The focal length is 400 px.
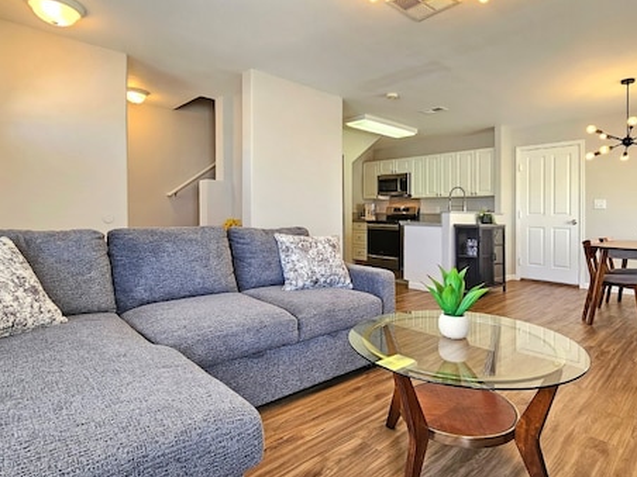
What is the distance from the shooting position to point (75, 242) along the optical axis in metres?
2.17

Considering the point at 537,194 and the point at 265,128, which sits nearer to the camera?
the point at 265,128

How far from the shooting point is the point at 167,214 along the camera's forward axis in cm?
533

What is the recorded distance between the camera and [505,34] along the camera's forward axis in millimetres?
2867

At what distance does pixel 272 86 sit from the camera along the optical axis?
3919mm

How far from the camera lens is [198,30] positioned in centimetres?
303

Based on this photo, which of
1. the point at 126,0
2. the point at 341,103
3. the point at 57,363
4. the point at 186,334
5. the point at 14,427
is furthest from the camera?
the point at 341,103

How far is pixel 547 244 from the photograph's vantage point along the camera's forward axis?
556 centimetres

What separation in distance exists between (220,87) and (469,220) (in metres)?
3.39

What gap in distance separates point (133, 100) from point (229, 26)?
2.12m

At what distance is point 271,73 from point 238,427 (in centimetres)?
348

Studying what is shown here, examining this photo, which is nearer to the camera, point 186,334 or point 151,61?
point 186,334

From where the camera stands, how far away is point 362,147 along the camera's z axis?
256 inches

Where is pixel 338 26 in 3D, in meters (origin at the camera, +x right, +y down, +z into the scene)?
(0.15, -1.51, 2.85)

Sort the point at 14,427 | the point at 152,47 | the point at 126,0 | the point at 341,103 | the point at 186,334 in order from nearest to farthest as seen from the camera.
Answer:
the point at 14,427
the point at 186,334
the point at 126,0
the point at 152,47
the point at 341,103

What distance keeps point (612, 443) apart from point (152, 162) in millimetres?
5199

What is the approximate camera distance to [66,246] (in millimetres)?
2133

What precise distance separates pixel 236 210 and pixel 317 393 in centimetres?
278

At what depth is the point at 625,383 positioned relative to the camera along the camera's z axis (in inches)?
87.5

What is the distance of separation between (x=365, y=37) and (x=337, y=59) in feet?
1.60

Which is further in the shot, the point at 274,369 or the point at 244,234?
the point at 244,234

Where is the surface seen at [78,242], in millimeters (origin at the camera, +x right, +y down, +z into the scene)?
(-1231, 22, 2176)

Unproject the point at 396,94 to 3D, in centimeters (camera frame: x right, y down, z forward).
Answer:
(87, -159, 438)
